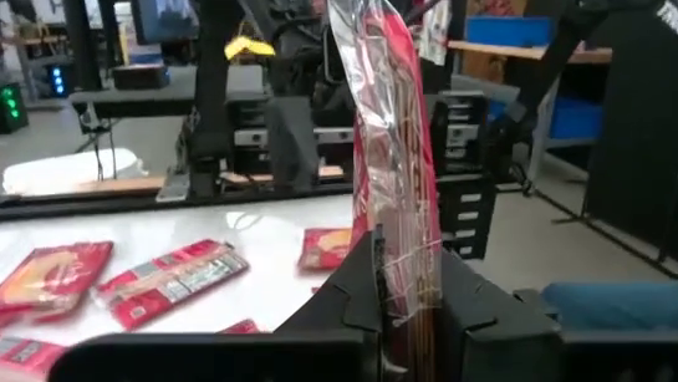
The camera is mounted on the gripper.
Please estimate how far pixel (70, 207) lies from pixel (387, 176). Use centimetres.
About 77.7 centimeters.

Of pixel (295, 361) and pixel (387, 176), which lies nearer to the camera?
Pixel (295, 361).

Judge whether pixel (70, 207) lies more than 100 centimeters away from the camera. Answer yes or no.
No.

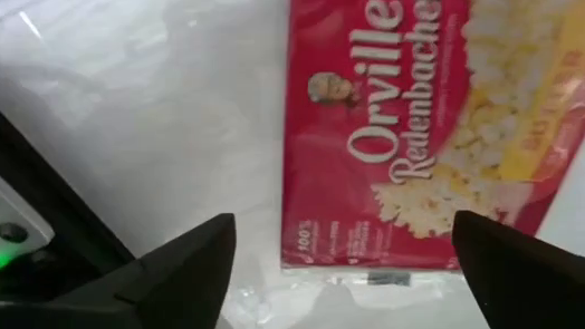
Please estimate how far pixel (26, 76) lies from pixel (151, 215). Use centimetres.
About 6.5 centimeters.

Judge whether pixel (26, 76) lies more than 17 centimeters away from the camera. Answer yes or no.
No.

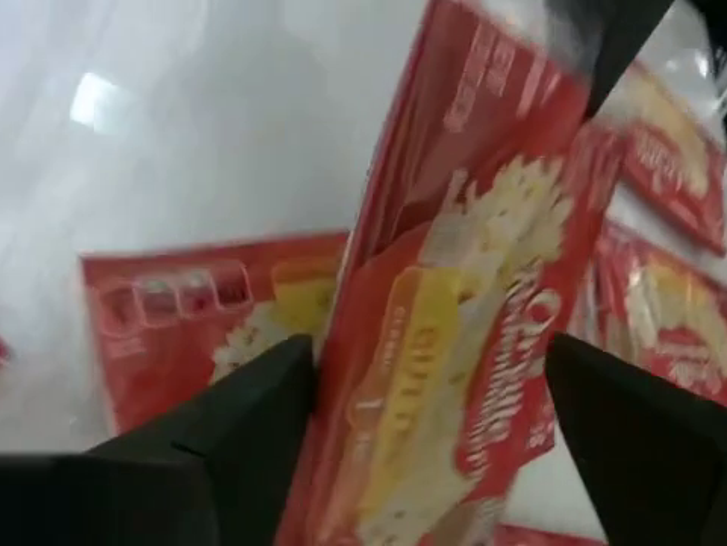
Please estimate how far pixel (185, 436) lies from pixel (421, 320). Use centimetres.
About 5.1 centimeters.

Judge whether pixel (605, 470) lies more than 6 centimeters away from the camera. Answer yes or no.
Yes.

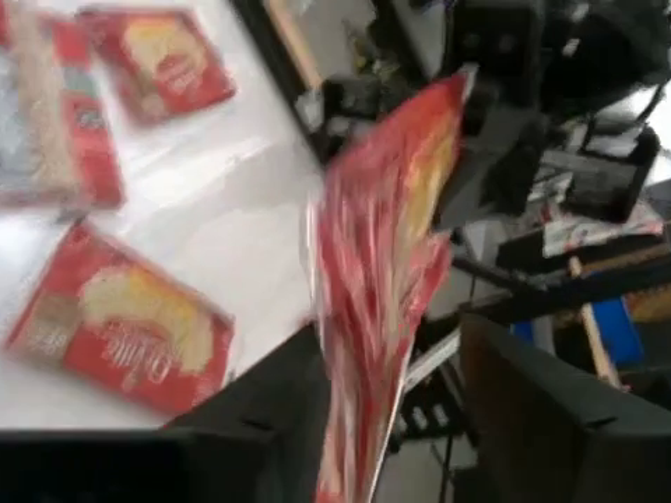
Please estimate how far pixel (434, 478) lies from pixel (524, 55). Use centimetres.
About 258.2 centimeters.

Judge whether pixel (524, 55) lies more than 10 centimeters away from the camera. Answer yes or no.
Yes.

